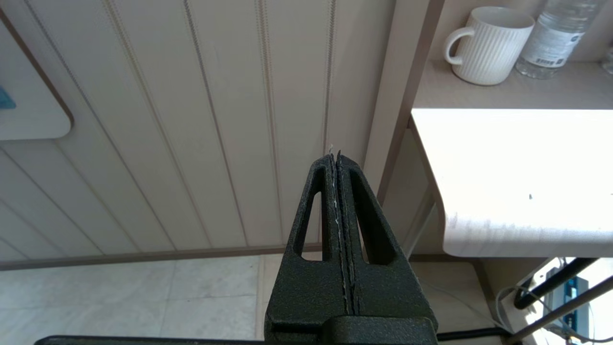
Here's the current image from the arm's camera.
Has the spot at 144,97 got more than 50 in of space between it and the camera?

no

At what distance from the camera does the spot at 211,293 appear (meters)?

1.118 m

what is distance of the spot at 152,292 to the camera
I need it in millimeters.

1134 mm

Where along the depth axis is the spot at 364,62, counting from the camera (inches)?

25.4 in

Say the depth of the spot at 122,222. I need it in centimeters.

101.7 cm

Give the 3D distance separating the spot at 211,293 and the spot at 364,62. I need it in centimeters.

92.9 cm

